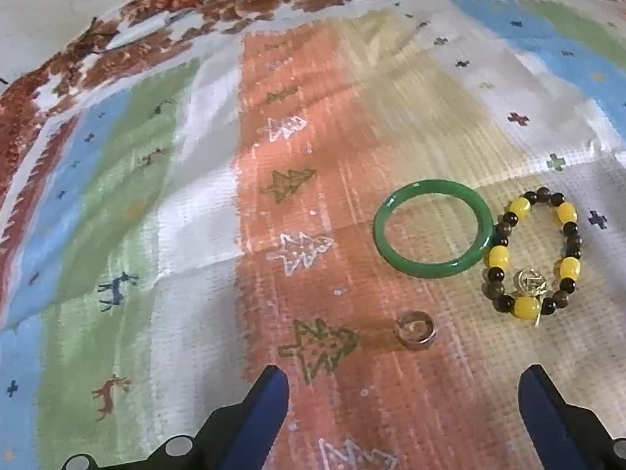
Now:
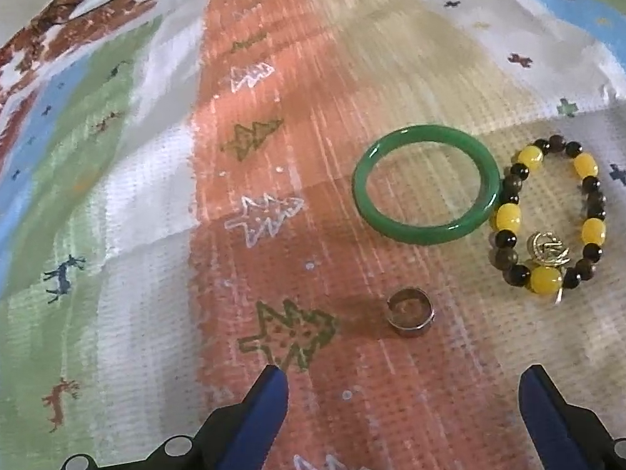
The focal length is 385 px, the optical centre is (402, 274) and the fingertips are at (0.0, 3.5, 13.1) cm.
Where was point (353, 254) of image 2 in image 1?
[373, 284]
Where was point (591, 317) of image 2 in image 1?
[564, 337]
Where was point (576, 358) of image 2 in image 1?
[550, 370]
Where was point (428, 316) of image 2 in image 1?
[431, 334]
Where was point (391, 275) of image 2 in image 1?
[403, 301]
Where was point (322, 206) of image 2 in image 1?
[348, 244]
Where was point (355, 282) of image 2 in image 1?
[374, 306]
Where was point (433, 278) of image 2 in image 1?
[436, 304]
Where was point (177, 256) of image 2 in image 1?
[224, 279]
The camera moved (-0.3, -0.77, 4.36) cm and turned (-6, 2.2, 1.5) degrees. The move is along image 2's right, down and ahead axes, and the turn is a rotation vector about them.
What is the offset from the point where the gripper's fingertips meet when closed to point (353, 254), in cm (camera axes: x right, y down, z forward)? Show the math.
In image 1: (373, 284)
Lens distortion: small
Without the rotation = (373, 284) rotated by (6, -2.2, -1.5) degrees = (358, 245)
Disparity in y = 245 - 254 = -9 px, too small to triangulate
Estimated depth ≈ 17.5 cm
Right of the camera = (x - centre x) * depth / focal length = (353 - 402) * 17.5 / 385 = -2.2 cm
Down from the camera = (y - centre y) * depth / focal length = (254 - 274) * 17.5 / 385 = -0.9 cm
From the fingertips = (right, down, depth) - fingertips = (-2.2, -0.9, 17.5) - (0.0, 3.5, 13.1) = (-2.2, -4.4, 4.4) cm
Would the fingertips close on that exact spot? no
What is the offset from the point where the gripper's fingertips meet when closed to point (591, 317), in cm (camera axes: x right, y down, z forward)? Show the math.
In image 1: (564, 337)
Lens distortion: large, but it mostly cancels out here
Without the rotation = (564, 337) rotated by (6, -2.2, -1.5) degrees = (546, 292)
Disparity in x = 546 - 591 = -45 px
Pixels from centre = 546 - 402 = 144 px
Depth = (focal length * move right - pixels from centre * move ahead) / disparity = (385 * (-0.3) - 144 * 4.36) / (-45) = (-115.5 - 627.84) / (-45) = -743.34 / (-45) = 16.5 cm
Right of the camera ≈ 8.9 cm
Down from the camera ≈ 2.0 cm
From the fingertips = (right, down, depth) - fingertips = (8.9, 2.0, 16.5) - (0.0, 3.5, 13.1) = (8.9, -1.5, 3.4) cm
Would the fingertips close on that exact spot? no
